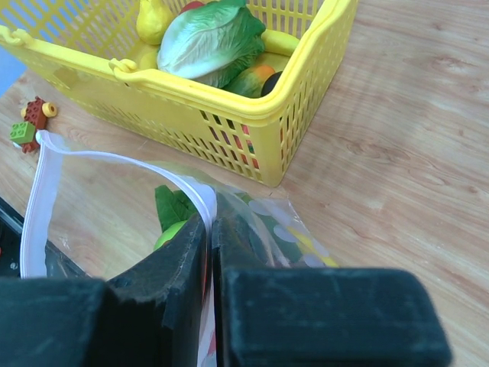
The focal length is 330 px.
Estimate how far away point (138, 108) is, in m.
0.405
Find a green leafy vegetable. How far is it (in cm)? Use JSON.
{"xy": [212, 43], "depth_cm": 43.6}
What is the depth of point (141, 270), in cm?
8.5
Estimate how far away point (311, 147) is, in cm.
48.0
